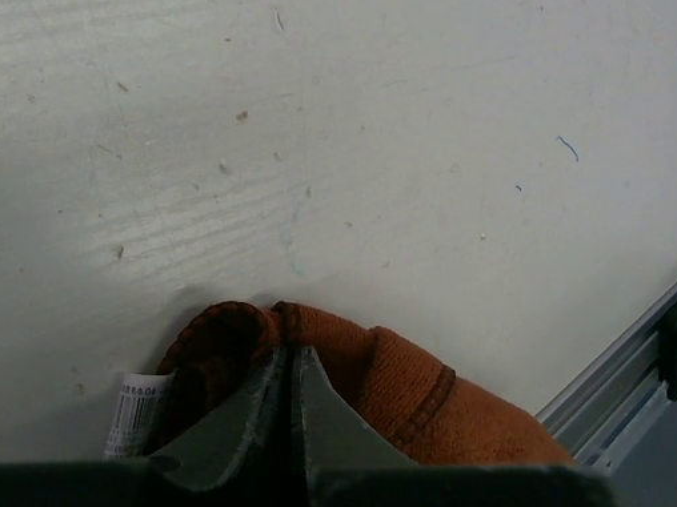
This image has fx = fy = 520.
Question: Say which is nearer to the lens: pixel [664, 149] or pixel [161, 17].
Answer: pixel [161, 17]

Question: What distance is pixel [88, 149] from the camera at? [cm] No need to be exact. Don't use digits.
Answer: twelve centimetres

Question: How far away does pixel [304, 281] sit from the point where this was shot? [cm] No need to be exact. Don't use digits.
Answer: seventeen centimetres

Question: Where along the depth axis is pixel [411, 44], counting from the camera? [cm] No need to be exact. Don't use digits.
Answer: eighteen centimetres

